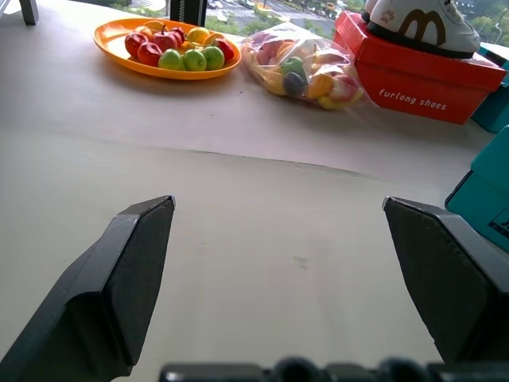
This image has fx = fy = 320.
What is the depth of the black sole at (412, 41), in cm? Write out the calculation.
Physical size ≈ 14.8 cm
Endpoints: (367, 27), (468, 58)
Size in the image = sqrt((468 - 367)^2 + (58 - 27)^2) = 106 px
Distance from the camera = focal length * physical size / size in the image = 320 * 14.8 / 106 = 44.7 cm
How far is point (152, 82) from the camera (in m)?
0.382
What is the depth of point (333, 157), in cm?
33.8
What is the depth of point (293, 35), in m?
0.434
